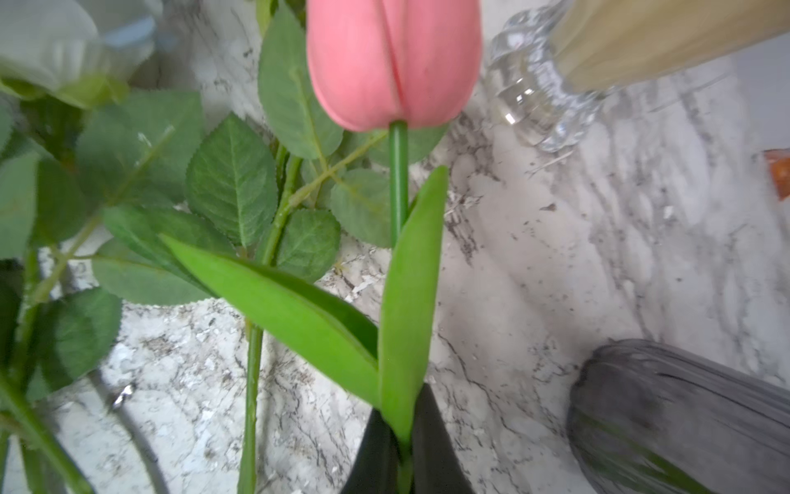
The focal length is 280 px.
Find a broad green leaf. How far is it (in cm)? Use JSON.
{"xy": [231, 172], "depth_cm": 13.3}
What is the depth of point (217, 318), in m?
0.142
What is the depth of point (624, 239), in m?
0.214
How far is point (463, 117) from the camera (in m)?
0.184
